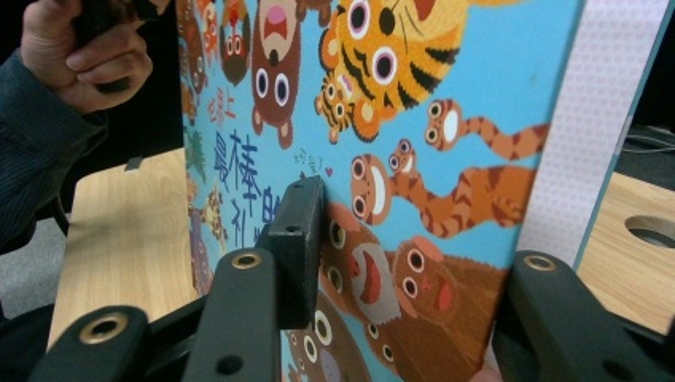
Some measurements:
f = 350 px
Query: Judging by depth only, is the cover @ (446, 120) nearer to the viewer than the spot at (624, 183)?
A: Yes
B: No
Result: A
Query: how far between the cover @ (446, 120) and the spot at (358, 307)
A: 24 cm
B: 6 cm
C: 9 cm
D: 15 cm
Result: B
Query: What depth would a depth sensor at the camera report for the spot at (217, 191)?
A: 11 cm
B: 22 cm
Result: B
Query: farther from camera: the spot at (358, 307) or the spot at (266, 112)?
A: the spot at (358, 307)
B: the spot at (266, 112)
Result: B
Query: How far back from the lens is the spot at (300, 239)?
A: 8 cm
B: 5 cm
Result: A
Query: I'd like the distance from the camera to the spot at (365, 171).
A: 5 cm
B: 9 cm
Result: B
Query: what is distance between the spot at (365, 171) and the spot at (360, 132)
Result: 1 cm
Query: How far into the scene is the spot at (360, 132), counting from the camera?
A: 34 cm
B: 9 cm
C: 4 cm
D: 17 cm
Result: B
